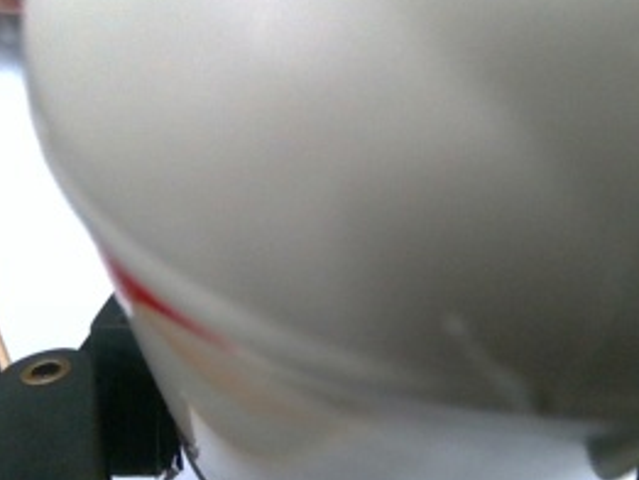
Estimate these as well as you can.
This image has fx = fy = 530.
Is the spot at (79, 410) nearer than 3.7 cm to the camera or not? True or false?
False.
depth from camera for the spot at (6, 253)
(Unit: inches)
Roughly 8.8 in.
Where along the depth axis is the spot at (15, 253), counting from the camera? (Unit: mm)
I'd estimate 223 mm.
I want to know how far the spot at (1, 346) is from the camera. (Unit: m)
About 0.207 m from the camera.
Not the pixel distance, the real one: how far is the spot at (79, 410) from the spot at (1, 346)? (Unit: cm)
It's about 17.8 cm.
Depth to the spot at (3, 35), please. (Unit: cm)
I'd estimate 29.6 cm.
